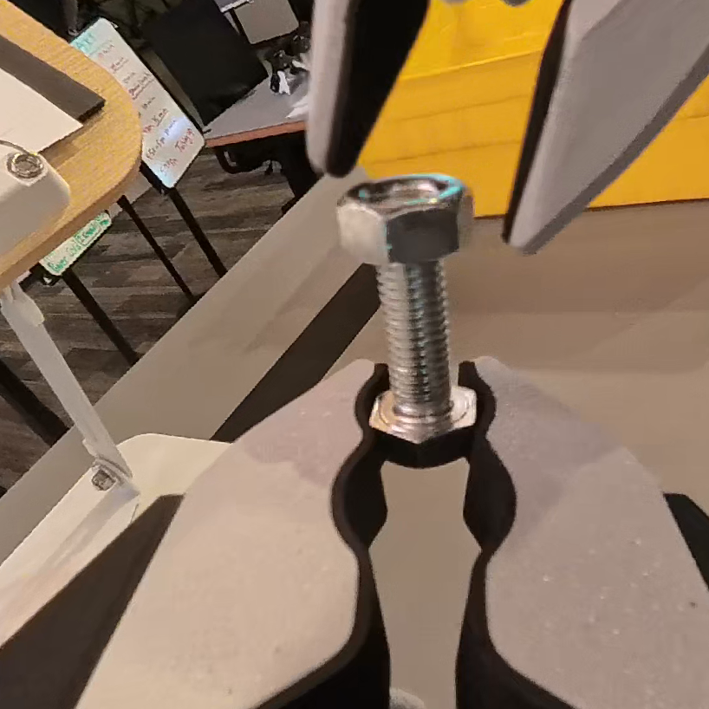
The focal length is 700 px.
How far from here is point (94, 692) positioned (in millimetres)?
68

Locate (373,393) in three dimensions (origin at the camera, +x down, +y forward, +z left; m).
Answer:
(0.008, 0.117, -0.004)

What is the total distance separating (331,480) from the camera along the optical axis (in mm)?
95

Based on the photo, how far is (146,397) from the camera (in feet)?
1.609

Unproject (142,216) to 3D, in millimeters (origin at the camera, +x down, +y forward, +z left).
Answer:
(-852, 4912, 1349)

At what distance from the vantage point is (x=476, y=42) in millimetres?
603

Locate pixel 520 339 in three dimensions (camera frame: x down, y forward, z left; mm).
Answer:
(-5, 368, -91)

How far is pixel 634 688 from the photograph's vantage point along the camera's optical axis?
2.46 inches

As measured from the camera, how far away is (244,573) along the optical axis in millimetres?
81

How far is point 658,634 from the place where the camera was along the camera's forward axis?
0.068 m

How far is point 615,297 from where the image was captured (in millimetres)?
361

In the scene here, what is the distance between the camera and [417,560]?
280mm
